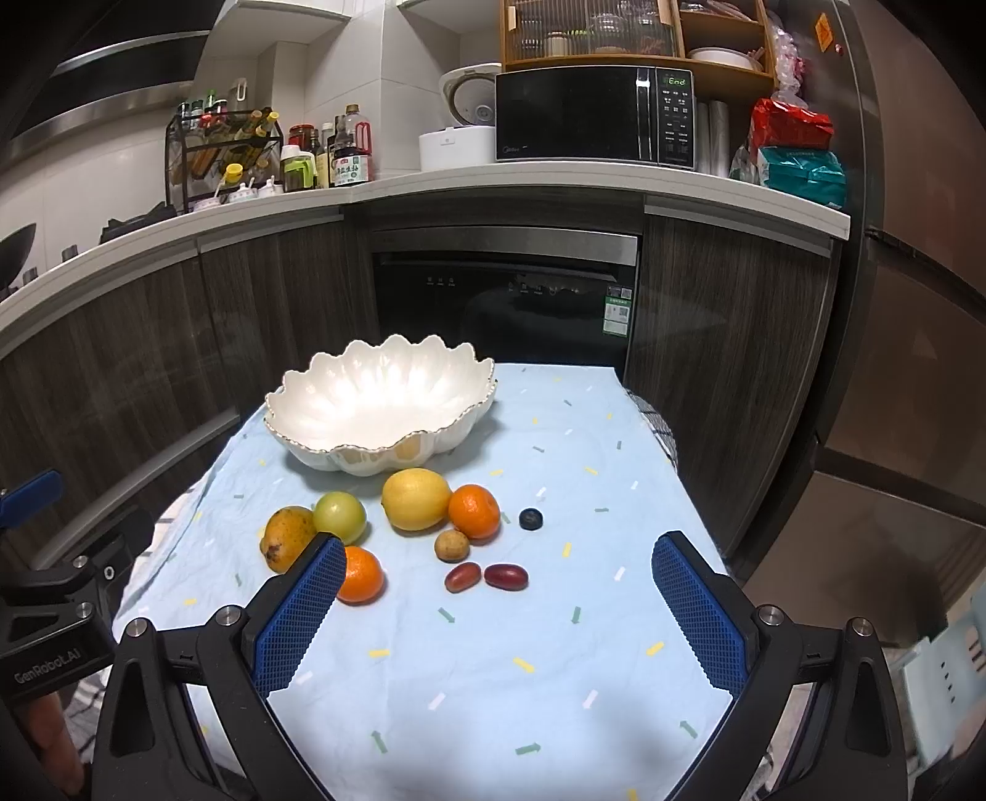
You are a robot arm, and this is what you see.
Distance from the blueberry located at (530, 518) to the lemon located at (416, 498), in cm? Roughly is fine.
10 cm
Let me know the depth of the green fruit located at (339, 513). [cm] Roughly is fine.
29 cm
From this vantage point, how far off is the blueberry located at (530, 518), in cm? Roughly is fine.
32 cm
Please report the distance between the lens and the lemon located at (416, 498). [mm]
300 mm
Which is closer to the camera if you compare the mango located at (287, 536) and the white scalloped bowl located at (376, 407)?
The mango
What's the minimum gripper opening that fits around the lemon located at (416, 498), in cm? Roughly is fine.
6 cm
